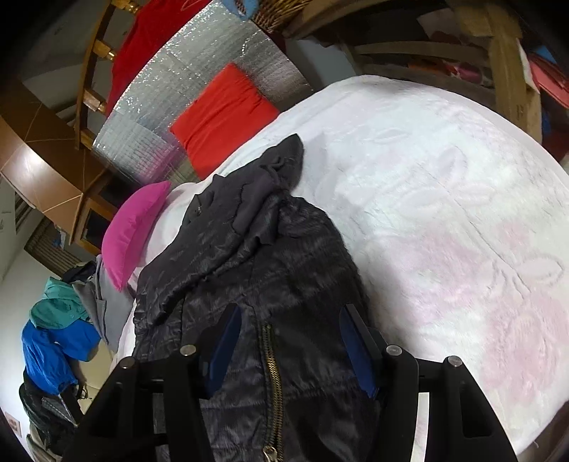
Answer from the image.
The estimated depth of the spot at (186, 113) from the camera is 72.9 cm.
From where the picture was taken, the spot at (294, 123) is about 47.4 cm away.
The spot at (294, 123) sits 47.0 cm from the camera.
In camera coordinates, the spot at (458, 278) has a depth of 12.7 cm.
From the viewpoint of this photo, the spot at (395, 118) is 25.4 cm away.
